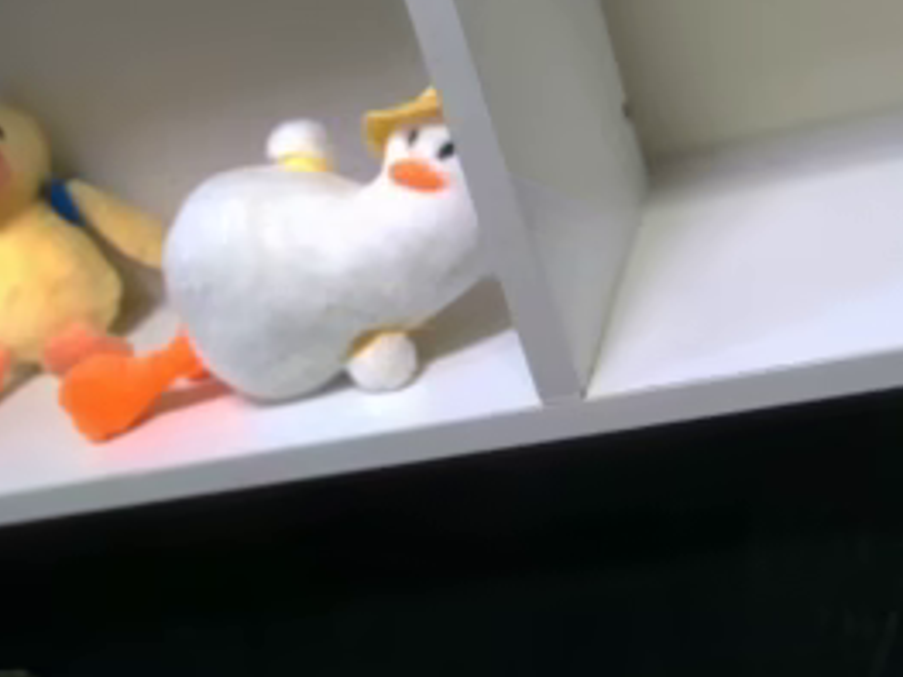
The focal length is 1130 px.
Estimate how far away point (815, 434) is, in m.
0.43
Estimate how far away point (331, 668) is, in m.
0.39
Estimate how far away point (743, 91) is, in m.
0.47
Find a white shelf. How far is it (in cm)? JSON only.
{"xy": [537, 115], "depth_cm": 33.0}
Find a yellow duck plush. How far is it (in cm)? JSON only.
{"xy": [1, 249], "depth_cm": 44.9}
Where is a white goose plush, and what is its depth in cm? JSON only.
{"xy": [310, 262], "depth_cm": 34.2}
